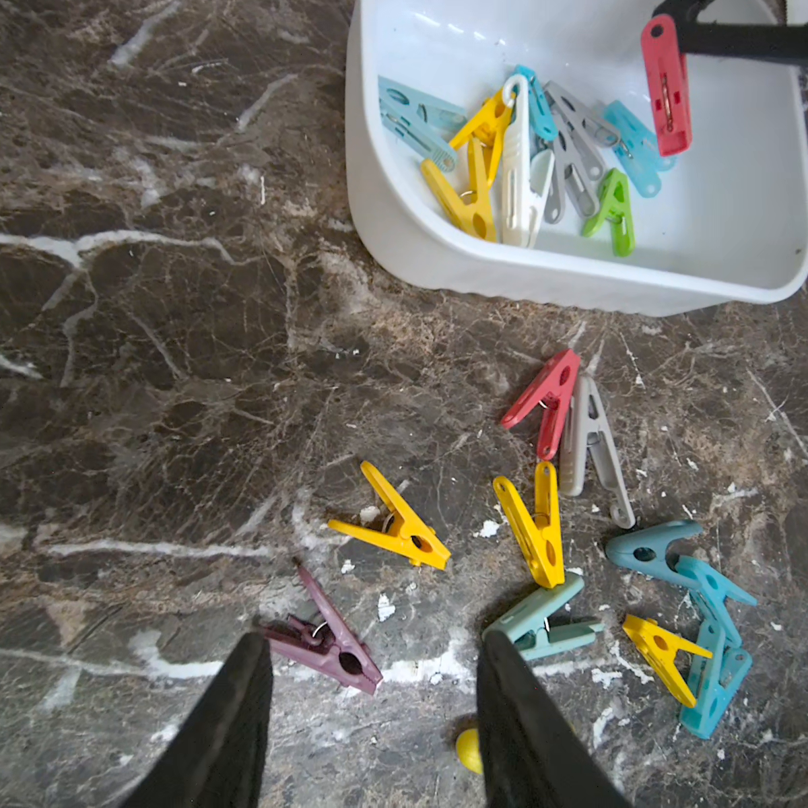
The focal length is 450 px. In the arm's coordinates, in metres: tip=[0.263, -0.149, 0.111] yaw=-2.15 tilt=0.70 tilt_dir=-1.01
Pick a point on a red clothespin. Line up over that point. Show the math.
Red clothespin: at (664, 83)
Spot straight below the gripper: (290, 571)
Error right in the picture ≈ 0.157 m
Error up in the picture ≈ 0.206 m
Picture right, in the arm's axes = (cos(yaw), sin(yaw)) = (cos(-2.15), sin(-2.15)) = (-0.547, -0.837)
Picture up, in the arm's axes = (-sin(yaw), cos(yaw)) = (0.837, -0.547)
Move = error right × picture right + error up × picture up = 0.157 × (-0.547, -0.837) + 0.206 × (0.837, -0.547) = (0.087, -0.244) m
Goal = tip + move = (0.263, -0.149) + (0.087, -0.244) = (0.350, -0.393) m
Distance to move = √(0.087² + (-0.244)²) = 0.259 m
Lined up before moving (within 0.02 m)? 0.259 ≥ 0.02, so no
